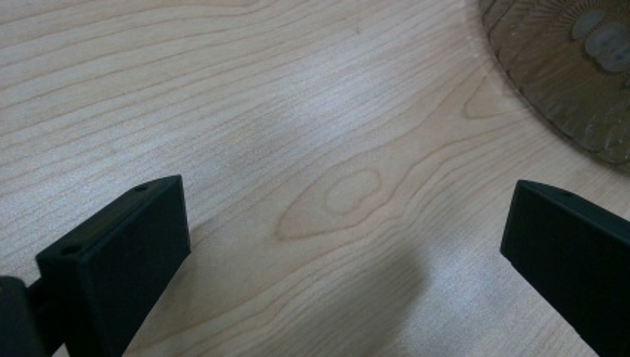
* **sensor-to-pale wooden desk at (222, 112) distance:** 119 mm
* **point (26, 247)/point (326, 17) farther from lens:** point (326, 17)
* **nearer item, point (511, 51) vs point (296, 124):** point (296, 124)
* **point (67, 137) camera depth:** 106 mm
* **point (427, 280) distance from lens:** 110 mm
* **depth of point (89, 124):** 109 mm
